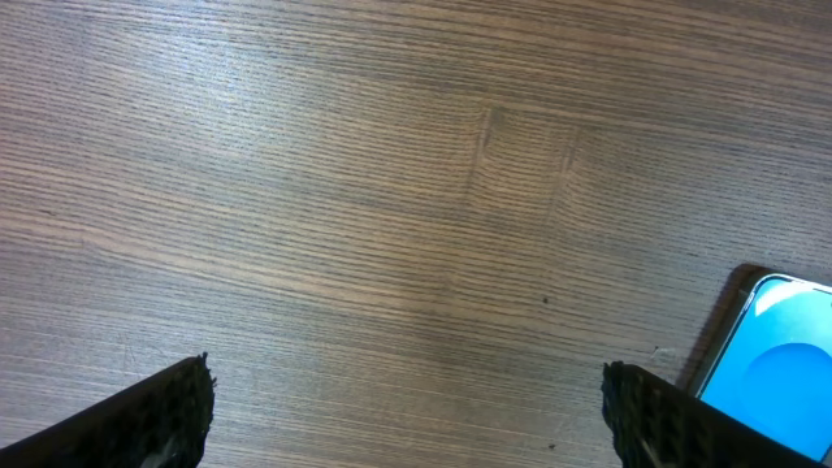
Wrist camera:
What's the approach-axis offset to the phone from the fingertips in cm?

7.2 centimetres ahead.

If the gripper were to line up with the phone, would it shift left or right?

I'm going with right.

